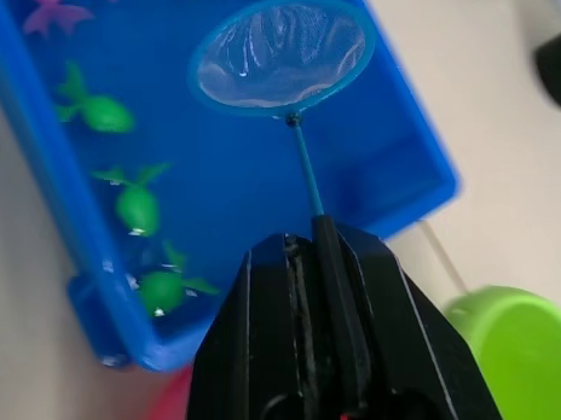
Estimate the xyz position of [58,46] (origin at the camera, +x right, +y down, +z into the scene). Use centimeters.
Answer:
(-11.2, -8.2, 23.7)

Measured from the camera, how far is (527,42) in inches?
23.70

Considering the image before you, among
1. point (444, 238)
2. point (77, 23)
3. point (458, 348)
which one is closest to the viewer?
point (458, 348)

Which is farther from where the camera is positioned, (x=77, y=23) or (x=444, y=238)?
(x=444, y=238)

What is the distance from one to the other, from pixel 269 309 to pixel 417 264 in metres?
0.312

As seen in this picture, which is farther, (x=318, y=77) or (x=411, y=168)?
(x=411, y=168)

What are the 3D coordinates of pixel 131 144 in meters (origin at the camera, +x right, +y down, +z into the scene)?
(-0.075, -0.033, 0.239)

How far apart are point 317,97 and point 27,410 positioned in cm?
17.8

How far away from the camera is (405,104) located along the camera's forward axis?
0.278 meters

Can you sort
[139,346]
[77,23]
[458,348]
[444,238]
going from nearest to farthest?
1. [458,348]
2. [139,346]
3. [77,23]
4. [444,238]

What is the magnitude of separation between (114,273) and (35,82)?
0.247ft

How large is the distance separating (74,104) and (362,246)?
0.658 ft

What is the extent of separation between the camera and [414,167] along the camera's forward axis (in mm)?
287

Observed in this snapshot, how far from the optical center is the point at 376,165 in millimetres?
303

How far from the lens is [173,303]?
222 mm

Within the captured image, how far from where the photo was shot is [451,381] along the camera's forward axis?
59 mm

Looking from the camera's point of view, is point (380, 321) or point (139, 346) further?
point (139, 346)

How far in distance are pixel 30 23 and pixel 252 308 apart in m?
0.229

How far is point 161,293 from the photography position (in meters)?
0.220

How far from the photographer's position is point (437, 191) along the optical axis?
26.9 centimetres

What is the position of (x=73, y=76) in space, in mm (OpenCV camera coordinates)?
(-103, -66, 234)

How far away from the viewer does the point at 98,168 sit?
9.10 inches

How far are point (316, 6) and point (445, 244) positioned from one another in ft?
0.828
